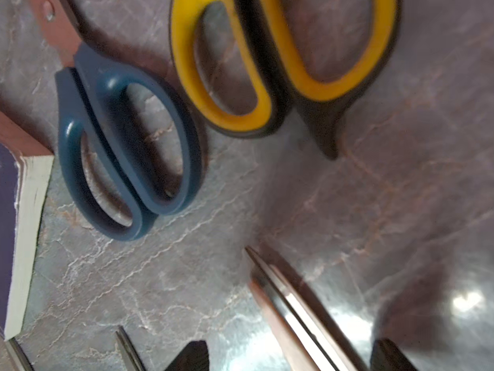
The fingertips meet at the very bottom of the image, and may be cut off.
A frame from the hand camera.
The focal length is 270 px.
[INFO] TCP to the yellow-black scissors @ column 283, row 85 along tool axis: 25 mm
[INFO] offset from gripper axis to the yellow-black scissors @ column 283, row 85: left 1 mm and up 82 mm
